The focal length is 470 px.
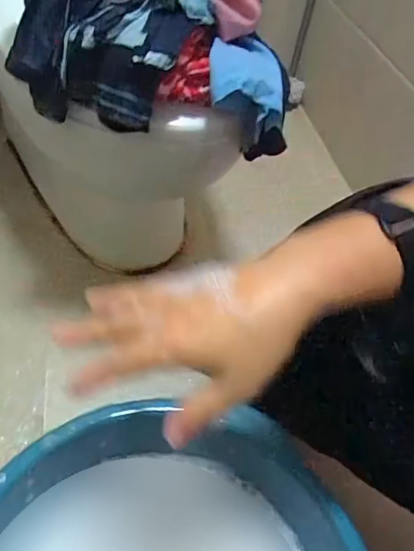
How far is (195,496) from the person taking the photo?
52.7 centimetres

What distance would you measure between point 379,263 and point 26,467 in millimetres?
359

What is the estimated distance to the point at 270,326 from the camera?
283 millimetres

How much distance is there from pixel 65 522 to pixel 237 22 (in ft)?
1.828

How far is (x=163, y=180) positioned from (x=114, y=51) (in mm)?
181

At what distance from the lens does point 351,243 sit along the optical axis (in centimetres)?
29.6

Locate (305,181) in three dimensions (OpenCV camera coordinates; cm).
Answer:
(21.5, -20.7, 102.8)

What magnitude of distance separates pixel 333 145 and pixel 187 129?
915mm

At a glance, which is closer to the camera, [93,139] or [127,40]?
[127,40]

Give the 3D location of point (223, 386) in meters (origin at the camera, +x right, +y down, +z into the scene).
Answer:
(0.009, 0.062, 0.279)

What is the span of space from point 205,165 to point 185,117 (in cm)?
7.8

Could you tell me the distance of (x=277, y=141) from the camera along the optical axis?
533 millimetres

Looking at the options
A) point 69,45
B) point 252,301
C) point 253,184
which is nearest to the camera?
point 252,301

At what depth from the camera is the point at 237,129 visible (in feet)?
1.692

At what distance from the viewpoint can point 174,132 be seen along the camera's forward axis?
19.70 inches

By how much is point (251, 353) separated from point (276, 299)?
35 mm

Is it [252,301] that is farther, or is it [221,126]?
[221,126]

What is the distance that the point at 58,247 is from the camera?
37.87 inches

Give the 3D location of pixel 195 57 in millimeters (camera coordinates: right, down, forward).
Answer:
(-12, -237, 488)

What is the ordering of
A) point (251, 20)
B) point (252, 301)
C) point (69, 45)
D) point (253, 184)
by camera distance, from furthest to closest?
point (253, 184), point (251, 20), point (69, 45), point (252, 301)

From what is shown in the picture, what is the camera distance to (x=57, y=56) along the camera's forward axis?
45.0 cm

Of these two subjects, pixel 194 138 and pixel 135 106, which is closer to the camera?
pixel 135 106

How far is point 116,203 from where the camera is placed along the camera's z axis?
638 millimetres
